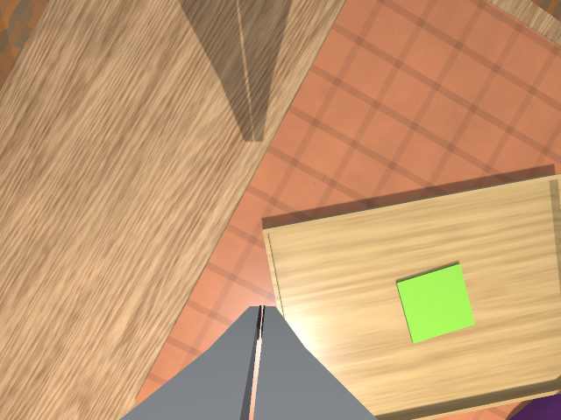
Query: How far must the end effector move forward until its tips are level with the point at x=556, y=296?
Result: 11.7 cm
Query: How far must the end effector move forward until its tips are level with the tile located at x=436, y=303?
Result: 11.2 cm
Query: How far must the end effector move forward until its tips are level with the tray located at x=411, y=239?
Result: 11.3 cm
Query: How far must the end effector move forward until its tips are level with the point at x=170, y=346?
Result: 11.5 cm
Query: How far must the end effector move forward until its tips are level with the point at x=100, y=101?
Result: 11.1 cm
